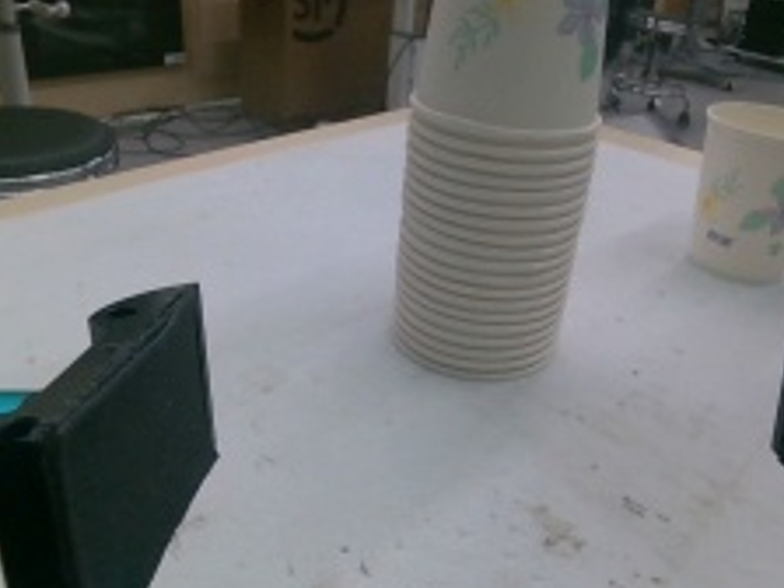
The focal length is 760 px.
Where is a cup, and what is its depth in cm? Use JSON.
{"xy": [775, 148], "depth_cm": 36.5}
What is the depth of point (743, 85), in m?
3.640
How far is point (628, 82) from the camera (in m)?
3.416
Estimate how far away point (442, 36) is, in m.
0.260
